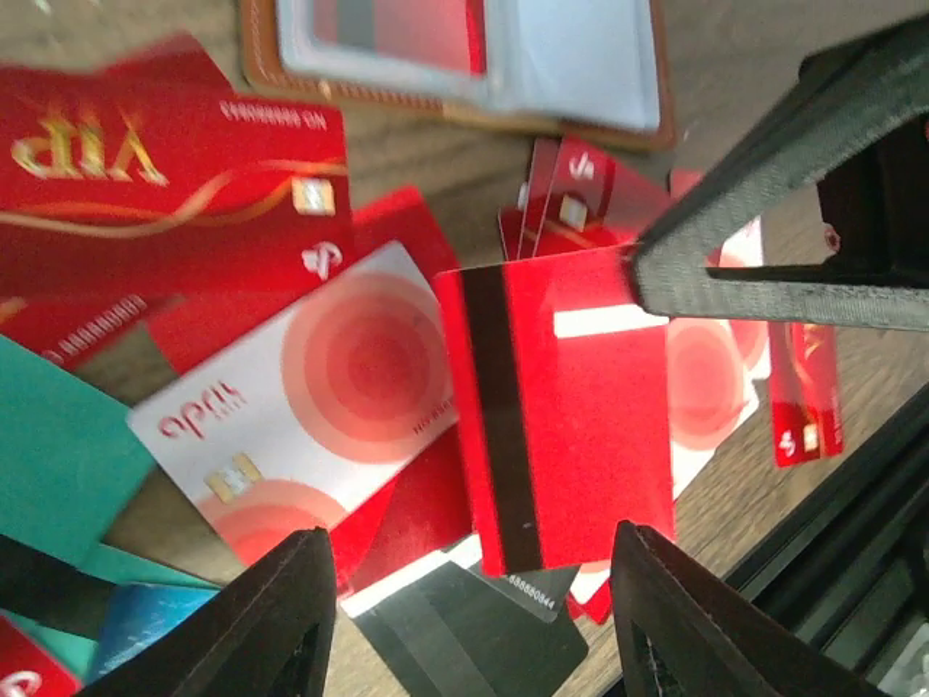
Input: Which piece, right or left, would the black card @ (453,639) land in if the picture were sliced top to bottom at a point between the black card @ (453,639) and the white card @ (282,434)?
Output: right
Input: Taking the top-left corner as the origin, which would have the maximum y pixel coordinate, the black card @ (453,639) or the white card @ (282,434)?
Output: the black card
Input: Turned a quarter turn counterclockwise, would the black card @ (453,639) sit above the white card @ (282,434) in the picture?
Output: yes
